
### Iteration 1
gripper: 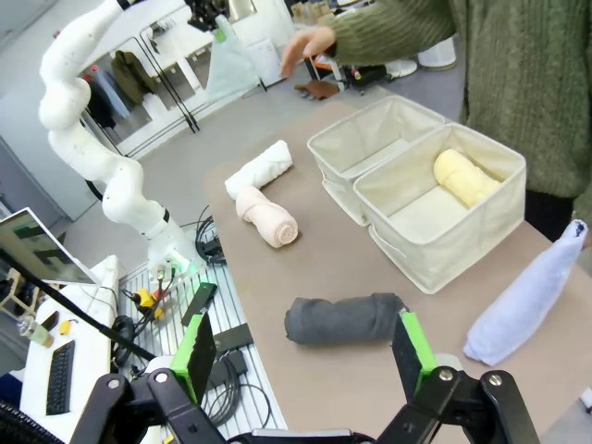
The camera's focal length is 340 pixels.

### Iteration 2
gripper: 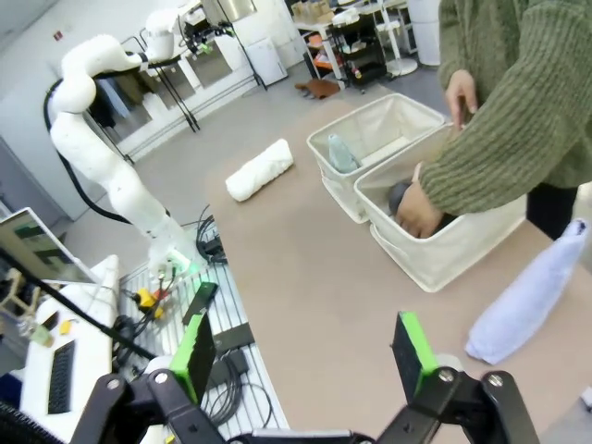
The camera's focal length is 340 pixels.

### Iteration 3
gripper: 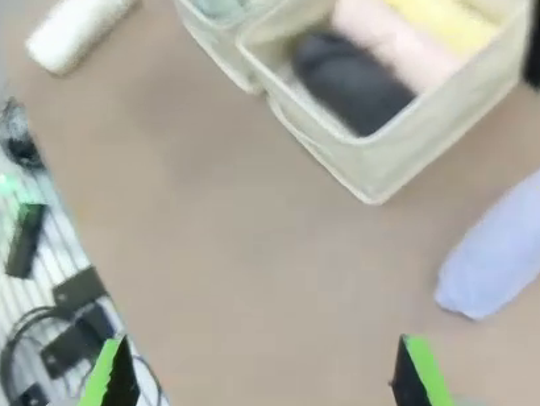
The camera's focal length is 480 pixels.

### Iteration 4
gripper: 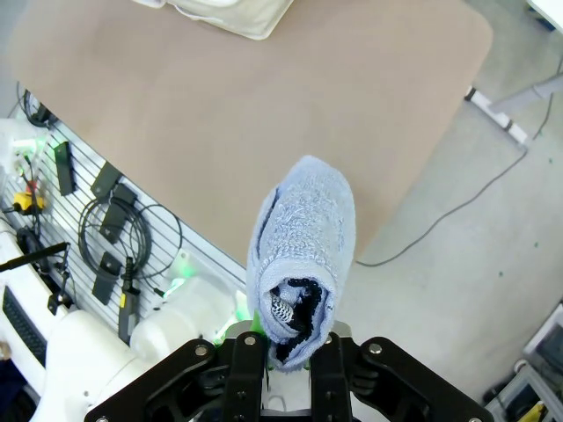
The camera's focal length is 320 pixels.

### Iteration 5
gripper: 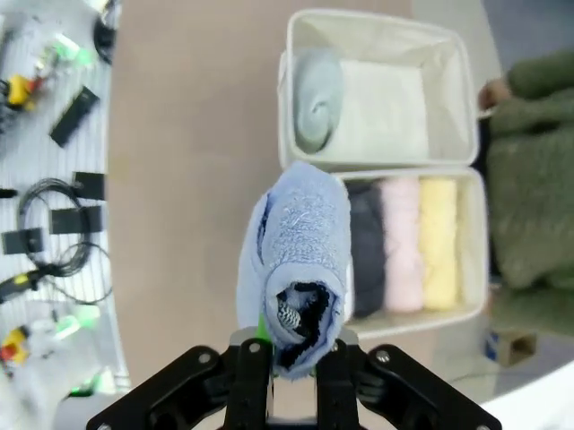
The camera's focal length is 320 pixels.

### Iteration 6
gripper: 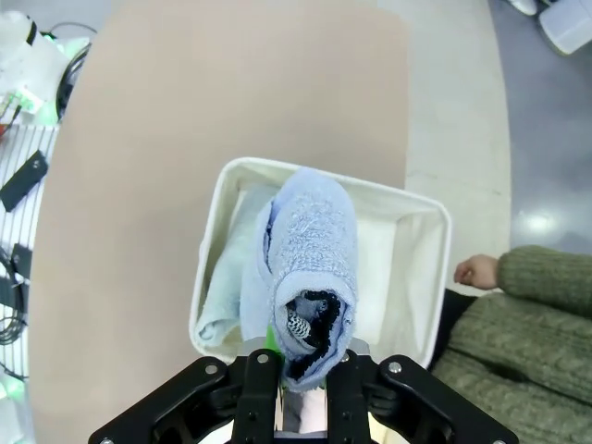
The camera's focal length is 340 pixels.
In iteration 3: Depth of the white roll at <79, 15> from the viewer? 74cm
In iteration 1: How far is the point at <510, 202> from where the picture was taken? 51cm
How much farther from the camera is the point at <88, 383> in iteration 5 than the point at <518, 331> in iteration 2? 22cm
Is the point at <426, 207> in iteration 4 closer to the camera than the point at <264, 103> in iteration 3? no
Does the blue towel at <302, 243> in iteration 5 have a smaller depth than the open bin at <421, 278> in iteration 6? yes
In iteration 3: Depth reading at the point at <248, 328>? 54cm
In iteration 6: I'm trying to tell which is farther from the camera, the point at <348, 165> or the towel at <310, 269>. the point at <348, 165>
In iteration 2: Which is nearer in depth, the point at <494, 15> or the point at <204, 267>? the point at <494, 15>
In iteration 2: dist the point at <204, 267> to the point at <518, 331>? 91cm
